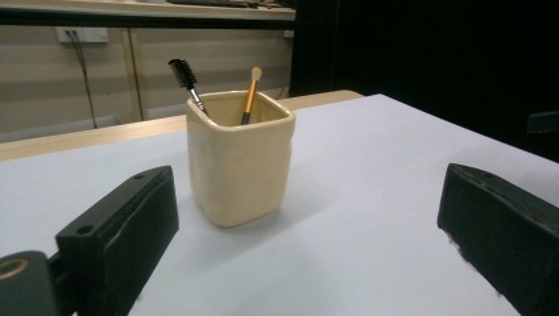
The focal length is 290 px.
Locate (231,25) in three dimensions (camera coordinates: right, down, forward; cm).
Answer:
(-19.5, -53.0, 114.0)

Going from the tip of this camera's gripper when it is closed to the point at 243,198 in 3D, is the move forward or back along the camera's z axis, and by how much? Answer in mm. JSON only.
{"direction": "forward", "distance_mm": 146}

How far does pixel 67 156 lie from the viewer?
35.1 cm

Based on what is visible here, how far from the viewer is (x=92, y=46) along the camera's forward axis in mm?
1180

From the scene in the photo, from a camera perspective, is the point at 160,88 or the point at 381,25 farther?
the point at 160,88

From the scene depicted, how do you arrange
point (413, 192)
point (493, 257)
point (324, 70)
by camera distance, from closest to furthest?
point (493, 257), point (413, 192), point (324, 70)

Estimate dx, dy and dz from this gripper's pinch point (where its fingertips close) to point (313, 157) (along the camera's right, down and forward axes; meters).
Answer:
(0.038, -0.008, 0.301)

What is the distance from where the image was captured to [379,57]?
1310 mm

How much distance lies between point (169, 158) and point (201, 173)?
133 millimetres

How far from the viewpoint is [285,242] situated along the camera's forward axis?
0.894 feet

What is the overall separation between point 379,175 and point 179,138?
0.945ft

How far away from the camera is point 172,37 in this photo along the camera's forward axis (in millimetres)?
1375

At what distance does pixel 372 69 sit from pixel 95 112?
1.303 meters

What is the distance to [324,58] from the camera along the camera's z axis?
4.923 feet

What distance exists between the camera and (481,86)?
998 mm

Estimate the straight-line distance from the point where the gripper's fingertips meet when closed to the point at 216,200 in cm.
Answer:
15.9

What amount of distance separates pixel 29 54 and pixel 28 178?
1.081m

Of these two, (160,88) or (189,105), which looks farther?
(160,88)

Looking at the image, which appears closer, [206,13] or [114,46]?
[114,46]

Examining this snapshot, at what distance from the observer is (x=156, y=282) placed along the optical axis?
22.3 cm

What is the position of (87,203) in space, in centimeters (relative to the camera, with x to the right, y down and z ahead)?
(-19.5, 4.6, 28.7)

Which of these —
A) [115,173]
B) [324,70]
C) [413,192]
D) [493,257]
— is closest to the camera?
[493,257]

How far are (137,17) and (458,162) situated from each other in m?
0.987

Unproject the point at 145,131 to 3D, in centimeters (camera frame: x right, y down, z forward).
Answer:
(-22.1, -4.5, 47.0)

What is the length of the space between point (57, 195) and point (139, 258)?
0.296 meters

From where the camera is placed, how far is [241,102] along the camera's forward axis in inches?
11.80

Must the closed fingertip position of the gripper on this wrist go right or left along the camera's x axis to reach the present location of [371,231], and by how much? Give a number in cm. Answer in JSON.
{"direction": "right", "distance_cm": 8.6}
